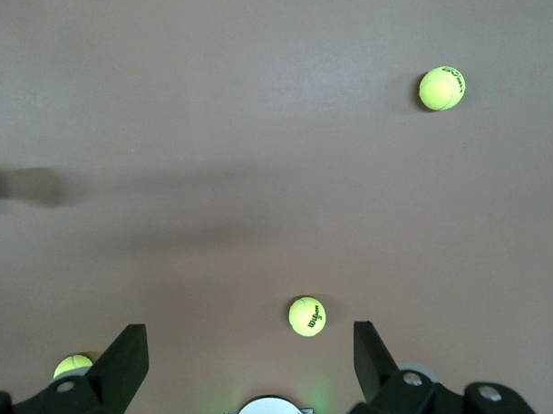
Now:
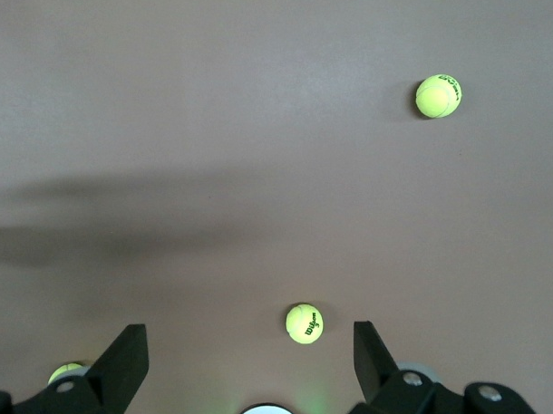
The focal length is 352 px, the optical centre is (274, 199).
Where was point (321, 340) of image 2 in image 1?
[324, 332]
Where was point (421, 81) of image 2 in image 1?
[424, 74]
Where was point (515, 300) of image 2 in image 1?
[518, 293]
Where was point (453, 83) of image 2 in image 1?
[457, 75]
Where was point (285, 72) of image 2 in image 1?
[287, 65]
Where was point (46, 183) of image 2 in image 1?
[51, 176]
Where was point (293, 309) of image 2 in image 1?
[296, 302]
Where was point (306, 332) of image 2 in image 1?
[309, 325]
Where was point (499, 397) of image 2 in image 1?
on the gripper
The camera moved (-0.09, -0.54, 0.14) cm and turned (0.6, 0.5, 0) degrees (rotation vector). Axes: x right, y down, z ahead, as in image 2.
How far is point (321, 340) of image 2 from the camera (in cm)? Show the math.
Same point in image 1: (324, 332)
Lens distortion: small
With the camera's turn undone = (324, 332) rotated by (-0.6, -0.5, 0) degrees = (321, 336)
Parallax in y = 336 − 340 = -4 px, too small to triangulate
Depth by eye ≈ 68.1 cm
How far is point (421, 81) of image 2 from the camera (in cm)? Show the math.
Same point in image 1: (424, 74)
Lens distortion: small
With the camera's turn undone = (424, 74) rotated by (-0.6, -0.5, 0) degrees = (420, 79)
Parallax in y = 79 − 81 = -2 px, too small to triangulate
Depth by eye ≈ 57.4 cm
